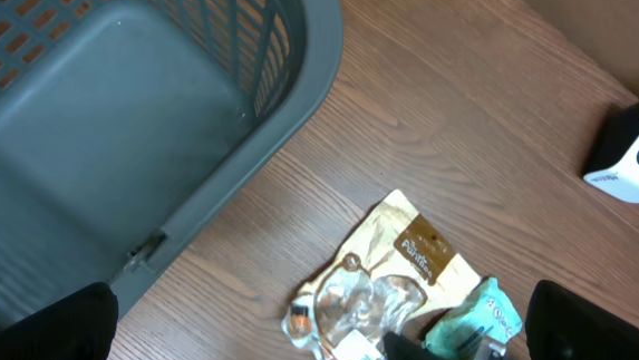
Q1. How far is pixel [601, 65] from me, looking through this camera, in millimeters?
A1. Pixel [601, 65] is at a depth of 528 mm.

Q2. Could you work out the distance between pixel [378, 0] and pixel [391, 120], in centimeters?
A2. The distance from pixel [378, 0] to pixel [391, 120] is 16.4 cm.

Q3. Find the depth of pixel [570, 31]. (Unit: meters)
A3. The z-distance from the camera to pixel [570, 31] is 0.518 m.

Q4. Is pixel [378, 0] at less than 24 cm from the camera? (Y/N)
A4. N

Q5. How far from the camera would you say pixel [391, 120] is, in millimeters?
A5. Pixel [391, 120] sits 479 mm from the camera.

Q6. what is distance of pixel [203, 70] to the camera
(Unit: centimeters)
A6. Pixel [203, 70] sits 43.9 cm from the camera.

